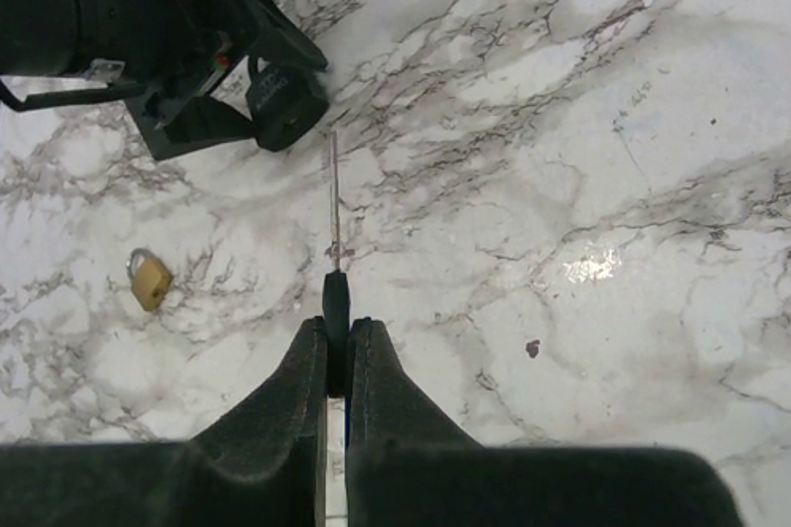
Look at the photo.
1. If a vertical crop line were drawn between the small brass padlock at pixel column 151, row 278 and the black padlock at pixel column 288, row 100, which side, right or left, should you keep to retain the black padlock at pixel column 288, row 100?
right
2. Which way, left or right in the image, would the black padlock at pixel column 288, row 100 be shoved if the small brass padlock at pixel column 151, row 278 were pushed straight into it?
right
3. Suppose the photo is turned upside down. Does the small brass padlock at pixel column 151, row 278 end up nearer the bottom than the black padlock at pixel column 288, row 100?
no
